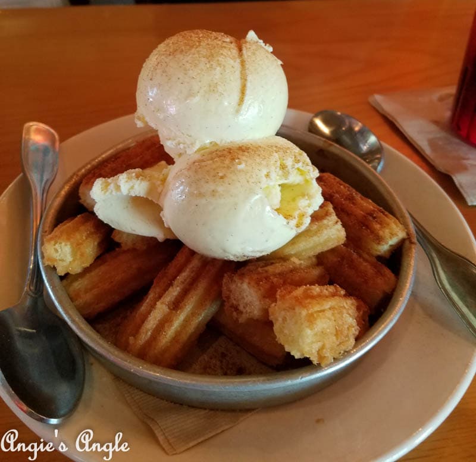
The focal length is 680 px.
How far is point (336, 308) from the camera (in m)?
0.277
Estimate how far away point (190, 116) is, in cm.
28.9
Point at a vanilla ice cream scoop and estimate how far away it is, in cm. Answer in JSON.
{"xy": [241, 198], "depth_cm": 27.5}
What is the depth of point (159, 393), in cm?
28.7
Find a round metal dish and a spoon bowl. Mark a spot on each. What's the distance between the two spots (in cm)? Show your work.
Round metal dish: at (256, 383), depth ≈ 26.4 cm
Spoon bowl: at (348, 136), depth ≈ 42.3 cm
Gap in the image plane ≈ 13.3 cm
Depth gap = 42.3 − 26.4 = 15.9 cm
Straight-line distance = √(gap in the image plane² + depth gap²) = √(13.3² + 15.9²) = 20.7 cm
